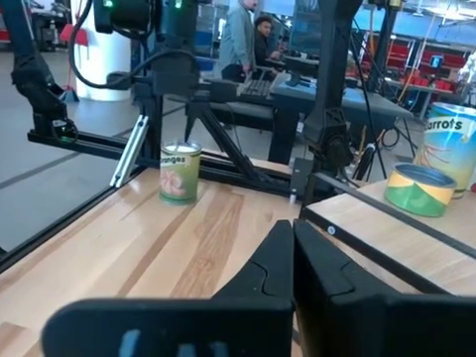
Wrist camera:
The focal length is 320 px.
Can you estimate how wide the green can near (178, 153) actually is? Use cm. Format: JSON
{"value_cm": 6.1}
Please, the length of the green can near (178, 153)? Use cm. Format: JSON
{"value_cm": 10.9}
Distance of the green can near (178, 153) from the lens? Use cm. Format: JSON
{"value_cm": 52.1}
